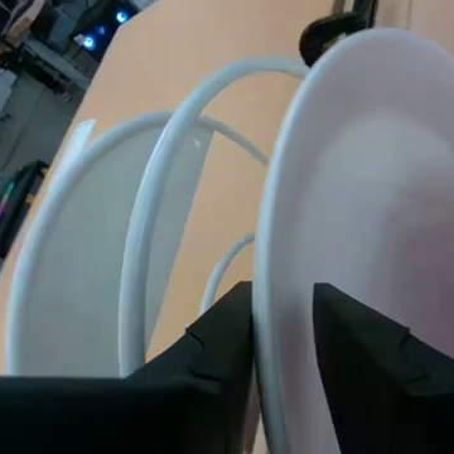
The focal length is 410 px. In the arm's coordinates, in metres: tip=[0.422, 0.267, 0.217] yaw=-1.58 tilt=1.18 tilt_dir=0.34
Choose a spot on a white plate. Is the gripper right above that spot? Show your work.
White plate: at (384, 215)
Where the gripper would land: (286, 302)
Offset right in the image ~ 0.019 m
Offset up in the image ~ 0.053 m
Image right, in the arm's axes = (cos(yaw), sin(yaw)) = (cos(-1.58), sin(-1.58)) = (-0.009, -1.000)
Image up, in the arm's axes = (-sin(yaw), cos(yaw)) = (1.000, -0.009)
Move = offset right * image right + offset up * image up = 0.019 * (-0.009, -1.000) + 0.053 * (1.000, -0.009) = (0.053, -0.019) m
Target = tip + move = (0.422, 0.267) + (0.053, -0.019) = (0.475, 0.248) m
Length of the move = sqrt(0.053**2 + (-0.019)**2) = 0.056 m
Lined up (within 0.02 m)? 0.056 >= 0.02, so no
